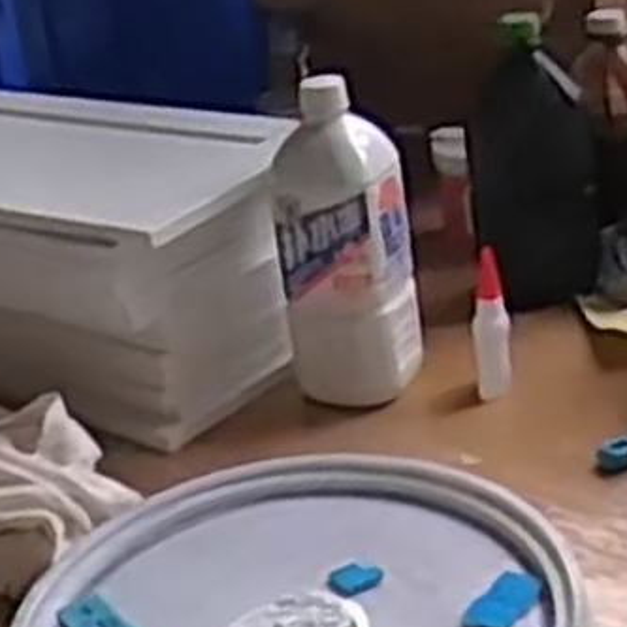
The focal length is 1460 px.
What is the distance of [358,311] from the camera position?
1.029 meters

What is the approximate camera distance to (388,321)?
1.038 m

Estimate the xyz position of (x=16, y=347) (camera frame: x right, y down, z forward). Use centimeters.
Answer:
(-23.1, 2.6, 114.2)

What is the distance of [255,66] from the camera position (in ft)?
5.172

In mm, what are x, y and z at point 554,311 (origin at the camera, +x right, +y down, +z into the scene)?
(196, -2, 1183)

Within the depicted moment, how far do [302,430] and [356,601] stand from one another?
12.92 inches

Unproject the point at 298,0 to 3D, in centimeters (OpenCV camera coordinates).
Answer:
(-1.6, -34.1, 158.1)

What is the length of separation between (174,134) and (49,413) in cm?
35.0

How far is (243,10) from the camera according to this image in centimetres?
154.6

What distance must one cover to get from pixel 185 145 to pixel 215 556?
16.98 inches

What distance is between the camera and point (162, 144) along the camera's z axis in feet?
3.905

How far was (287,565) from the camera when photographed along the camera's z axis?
0.836m

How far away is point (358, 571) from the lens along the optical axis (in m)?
0.819

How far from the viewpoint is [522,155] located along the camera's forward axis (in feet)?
3.819

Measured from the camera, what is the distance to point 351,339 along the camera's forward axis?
3.426ft
